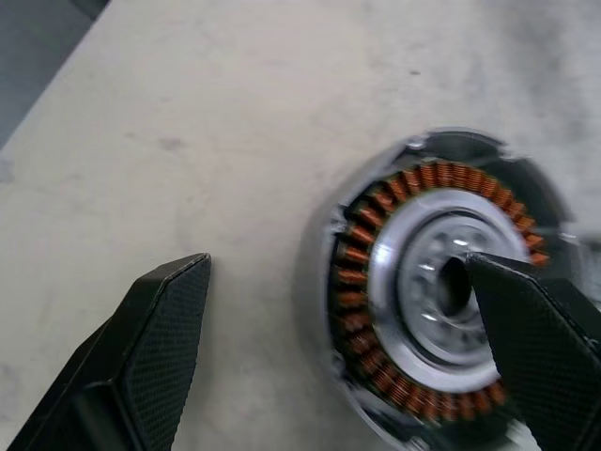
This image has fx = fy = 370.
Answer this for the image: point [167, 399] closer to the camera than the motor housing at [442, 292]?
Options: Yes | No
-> Yes
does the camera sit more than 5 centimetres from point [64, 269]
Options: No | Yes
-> Yes
